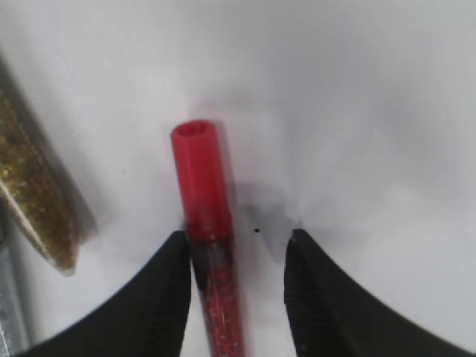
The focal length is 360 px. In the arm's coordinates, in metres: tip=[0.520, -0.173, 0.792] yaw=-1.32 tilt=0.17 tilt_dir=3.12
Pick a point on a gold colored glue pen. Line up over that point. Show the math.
Gold colored glue pen: at (35, 200)
Going straight down, the gripper lands at: (236, 241)
Offset right in the image ≈ -0.055 m
Offset up in the image ≈ 0.023 m
Image right, in the arm's axes = (cos(yaw), sin(yaw)) = (cos(-1.32), sin(-1.32)) = (0.248, -0.969)
Image up, in the arm's axes = (-sin(yaw), cos(yaw)) = (0.969, 0.248)
Move = offset right × image right + offset up × image up = -0.055 × (0.248, -0.969) + 0.023 × (0.969, 0.248) = (0.009, 0.059) m
Target = tip + move = (0.520, -0.173) + (0.009, 0.059) = (0.529, -0.114) m
Length of the move = √(0.009² + 0.059²) = 0.060 m
Lined up already (within 0.02 m)? 0.060 ≥ 0.02, so no
